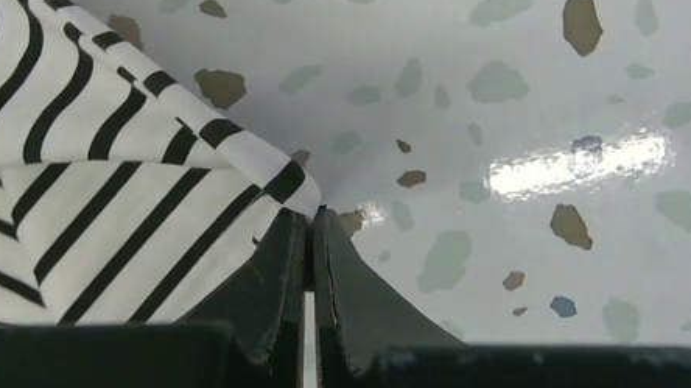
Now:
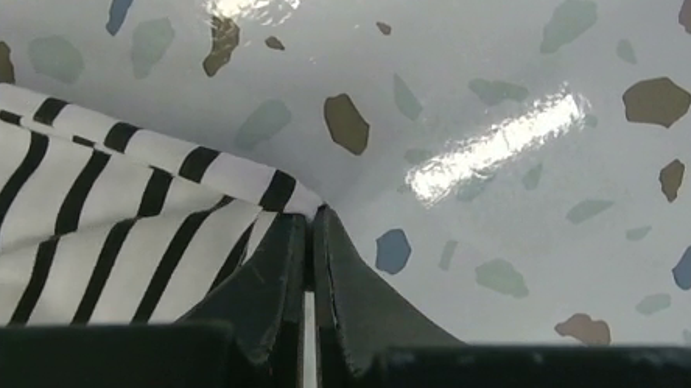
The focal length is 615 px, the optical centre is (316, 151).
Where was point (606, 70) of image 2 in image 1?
out of view
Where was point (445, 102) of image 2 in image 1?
[683, 27]
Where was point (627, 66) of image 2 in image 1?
out of view
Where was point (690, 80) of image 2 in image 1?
out of view
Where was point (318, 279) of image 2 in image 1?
on the gripper
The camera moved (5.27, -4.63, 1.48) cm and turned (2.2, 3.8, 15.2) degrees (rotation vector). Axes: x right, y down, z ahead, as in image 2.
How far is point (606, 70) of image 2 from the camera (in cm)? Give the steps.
In image 1: out of view, so can't triangulate
Estimated depth ≈ 19.2 cm
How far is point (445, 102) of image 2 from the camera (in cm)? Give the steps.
In image 1: (683, 27)
Lens distortion: small
Without the rotation = (683, 27) rotated by (-2.2, -3.8, -15.2) degrees = (587, -28)
Shift in x = 587 − 445 = 142 px
Pixels from centre = 587 − 316 = 271 px
Depth = (focal length × move right − pixels from centre × move ahead) / shift = (615 × 5.27 − 271 × 1.48) / 142 = (3241.05 − 401.08) / 142 = 2839.97 / 142 = 20.0 cm
